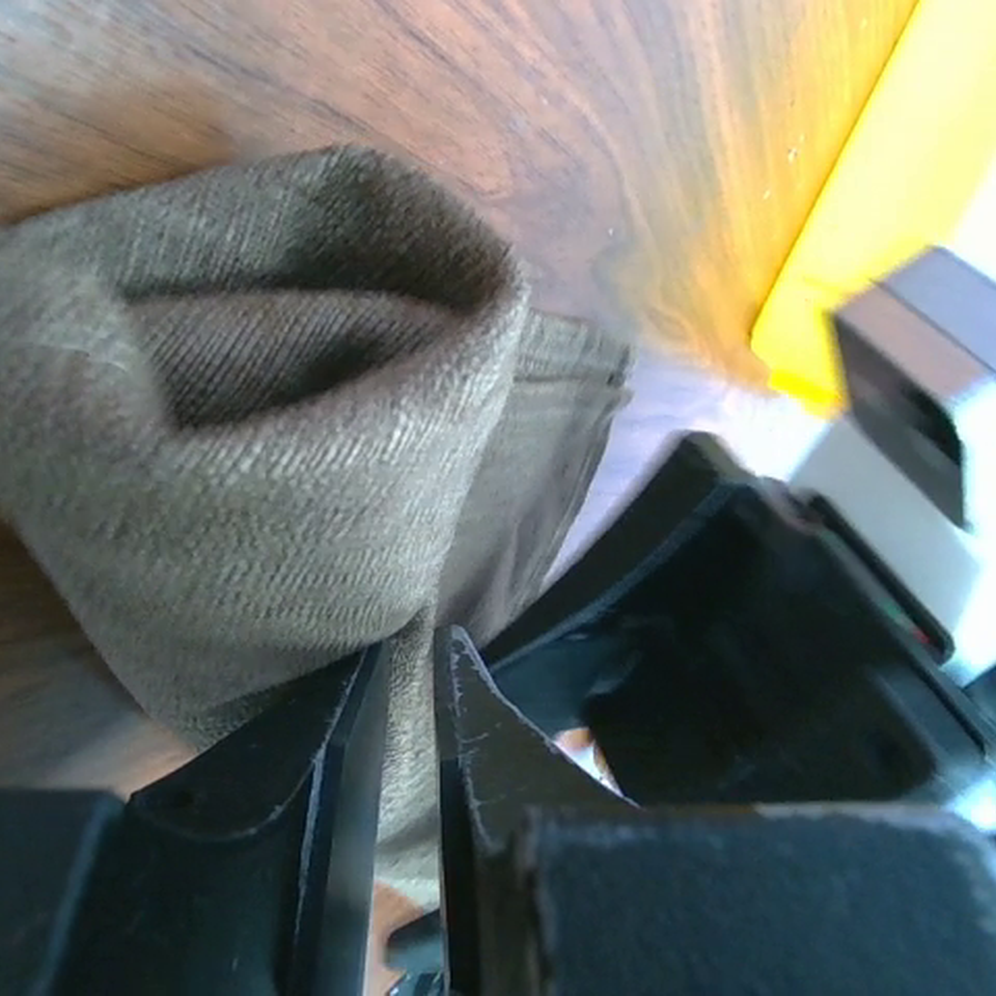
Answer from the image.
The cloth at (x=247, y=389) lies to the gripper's left.
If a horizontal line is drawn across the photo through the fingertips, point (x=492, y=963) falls below it.
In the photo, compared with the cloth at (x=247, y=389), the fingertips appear lower.
